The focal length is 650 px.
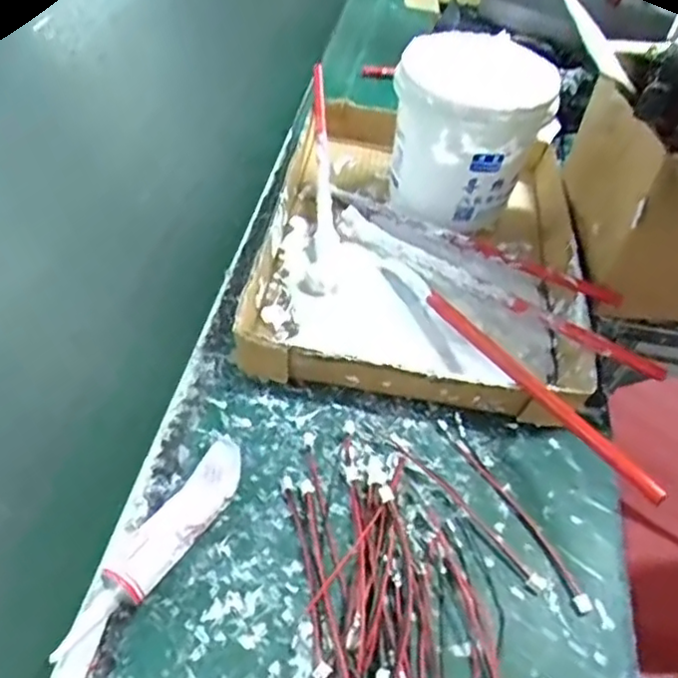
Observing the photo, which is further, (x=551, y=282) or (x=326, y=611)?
(x=551, y=282)

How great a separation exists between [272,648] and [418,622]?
0.08m

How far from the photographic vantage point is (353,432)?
1.368ft

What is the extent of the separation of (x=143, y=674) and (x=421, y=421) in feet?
0.71

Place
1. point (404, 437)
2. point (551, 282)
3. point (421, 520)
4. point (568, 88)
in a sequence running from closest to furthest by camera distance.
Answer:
point (421, 520), point (404, 437), point (551, 282), point (568, 88)

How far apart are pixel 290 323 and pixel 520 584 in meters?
0.23

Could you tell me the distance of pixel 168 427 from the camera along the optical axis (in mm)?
414

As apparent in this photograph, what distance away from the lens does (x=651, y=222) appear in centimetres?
43.0

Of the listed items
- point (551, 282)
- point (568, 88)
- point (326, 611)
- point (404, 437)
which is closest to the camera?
point (326, 611)

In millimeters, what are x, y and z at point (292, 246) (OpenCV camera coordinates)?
(-38, -75, 532)

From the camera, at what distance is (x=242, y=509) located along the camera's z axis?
1.238ft

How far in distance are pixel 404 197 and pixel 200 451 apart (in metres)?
0.30

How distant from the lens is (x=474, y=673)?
0.33 metres

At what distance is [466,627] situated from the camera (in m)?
0.34

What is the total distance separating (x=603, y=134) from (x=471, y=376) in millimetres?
242

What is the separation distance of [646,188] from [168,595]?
38.7 cm

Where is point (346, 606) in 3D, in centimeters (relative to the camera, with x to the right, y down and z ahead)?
(0.4, 14.1, 34.4)

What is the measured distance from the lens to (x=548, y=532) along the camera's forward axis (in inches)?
15.09

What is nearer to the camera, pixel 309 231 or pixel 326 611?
pixel 326 611

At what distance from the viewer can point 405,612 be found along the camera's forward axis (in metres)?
0.34

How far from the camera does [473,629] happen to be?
0.34m

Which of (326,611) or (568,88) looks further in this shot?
(568,88)

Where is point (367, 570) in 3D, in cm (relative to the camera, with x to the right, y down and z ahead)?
(1.5, 12.4, 34.9)
